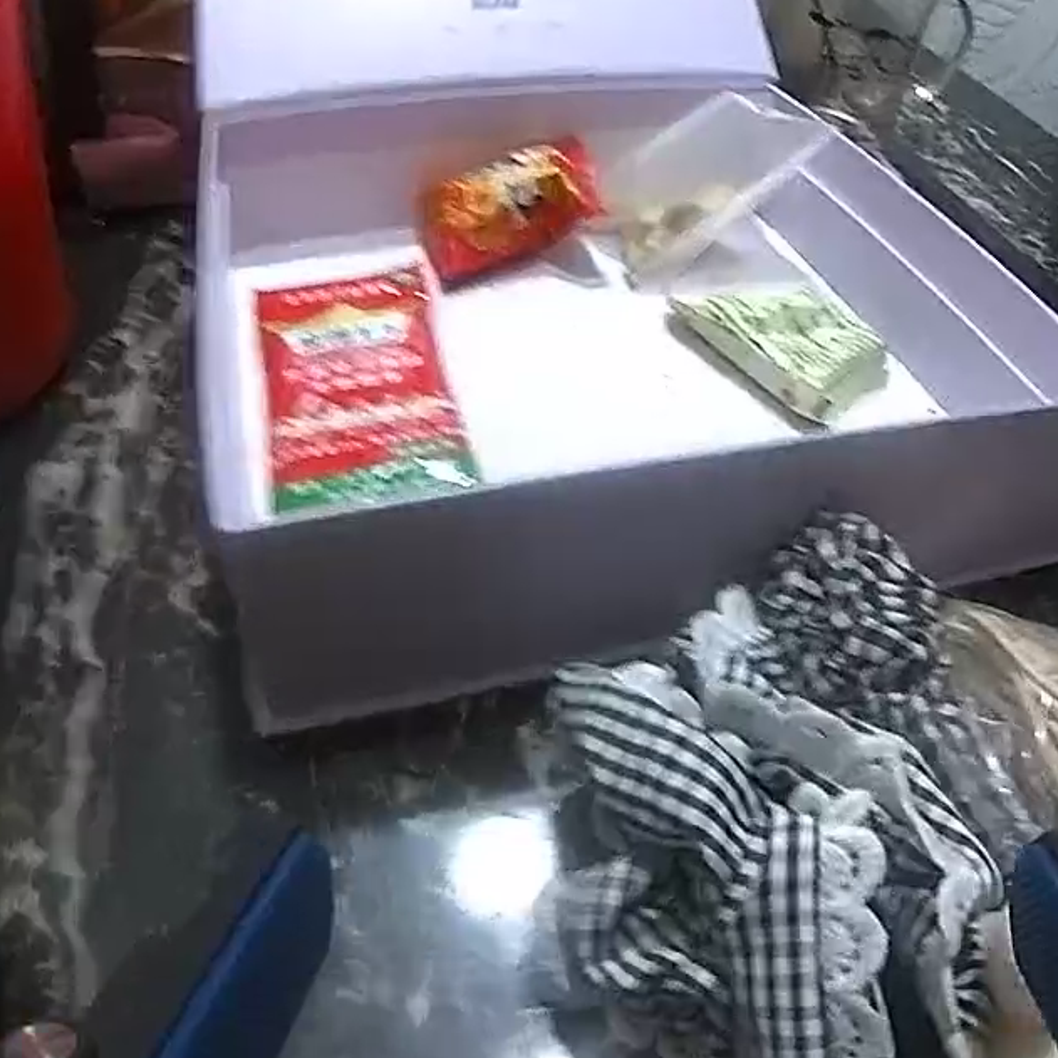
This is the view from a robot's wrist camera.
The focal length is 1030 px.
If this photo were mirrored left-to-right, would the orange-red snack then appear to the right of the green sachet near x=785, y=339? yes
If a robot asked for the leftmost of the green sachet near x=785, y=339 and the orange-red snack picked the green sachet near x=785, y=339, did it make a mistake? yes
